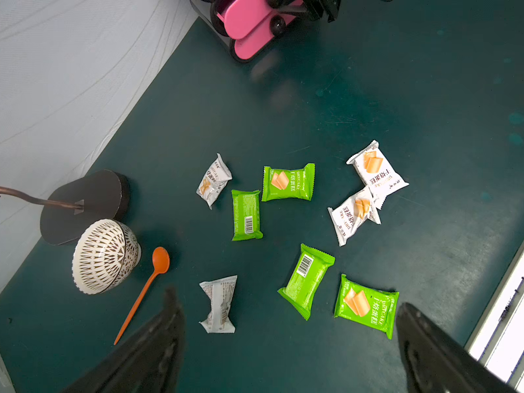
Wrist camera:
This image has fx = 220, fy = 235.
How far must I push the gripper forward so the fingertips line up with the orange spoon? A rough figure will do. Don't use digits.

Two hundred twenty-seven millimetres

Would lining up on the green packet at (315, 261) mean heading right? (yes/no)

Yes

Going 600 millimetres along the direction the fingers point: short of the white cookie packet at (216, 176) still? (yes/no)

No

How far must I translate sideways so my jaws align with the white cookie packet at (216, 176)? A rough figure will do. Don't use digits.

Left one hundred twenty-seven millimetres

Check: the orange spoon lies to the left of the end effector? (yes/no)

Yes

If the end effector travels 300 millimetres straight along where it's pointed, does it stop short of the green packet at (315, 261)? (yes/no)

No

